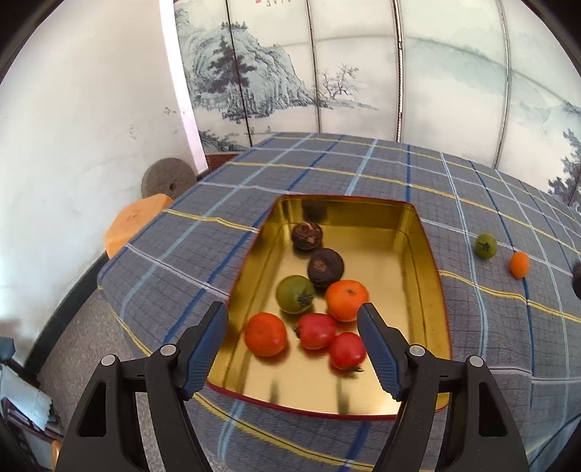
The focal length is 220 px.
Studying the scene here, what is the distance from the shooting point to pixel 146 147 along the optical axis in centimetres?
121.4

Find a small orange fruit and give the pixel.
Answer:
(519, 264)

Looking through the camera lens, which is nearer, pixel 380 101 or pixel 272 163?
pixel 272 163

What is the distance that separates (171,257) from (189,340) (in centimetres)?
25.2

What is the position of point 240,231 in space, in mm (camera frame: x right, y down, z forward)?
(-72, -21, 316)

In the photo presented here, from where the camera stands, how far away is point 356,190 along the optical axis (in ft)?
1.202

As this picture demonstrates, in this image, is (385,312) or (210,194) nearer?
(385,312)

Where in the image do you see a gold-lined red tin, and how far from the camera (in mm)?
[399, 225], 269 mm

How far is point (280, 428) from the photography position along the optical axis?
5.32 inches

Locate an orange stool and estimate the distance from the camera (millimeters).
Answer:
(134, 221), 705 millimeters

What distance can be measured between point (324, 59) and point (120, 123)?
1.289 m

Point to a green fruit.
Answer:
(486, 246)

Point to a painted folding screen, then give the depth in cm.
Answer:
(363, 65), 71.2 cm

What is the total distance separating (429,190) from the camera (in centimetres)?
35.7

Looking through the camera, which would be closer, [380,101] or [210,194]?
[210,194]

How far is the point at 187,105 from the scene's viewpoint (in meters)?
1.317

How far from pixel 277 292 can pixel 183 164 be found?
1639 millimetres

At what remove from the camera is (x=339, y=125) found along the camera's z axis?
1.021 metres

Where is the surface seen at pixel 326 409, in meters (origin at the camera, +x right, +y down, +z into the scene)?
(0.028, 0.129, 0.141)

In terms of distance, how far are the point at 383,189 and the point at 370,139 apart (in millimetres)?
331

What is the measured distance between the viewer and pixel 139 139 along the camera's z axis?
3.752 ft

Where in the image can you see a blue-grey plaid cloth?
(326, 163)

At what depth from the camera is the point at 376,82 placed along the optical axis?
730 mm
